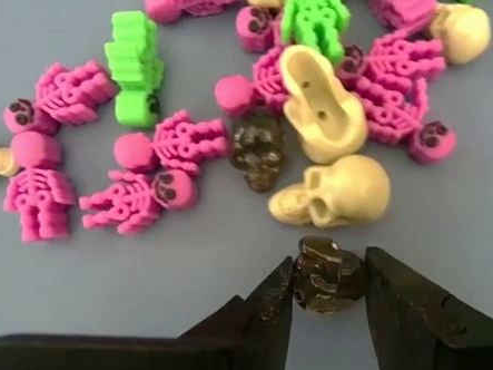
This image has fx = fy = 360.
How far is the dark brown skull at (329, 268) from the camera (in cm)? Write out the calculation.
Actual size ≈ 2.0 cm
Edge pixels: (329, 239), (329, 312)
Apparent size = 312 − 239 = 73 px
Depth = focal length × actual size ÷ apparent size = 360 × 2.0 ÷ 73 = 9.9 cm
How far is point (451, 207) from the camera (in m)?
0.111
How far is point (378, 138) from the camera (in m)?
0.111
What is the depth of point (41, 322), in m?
0.112
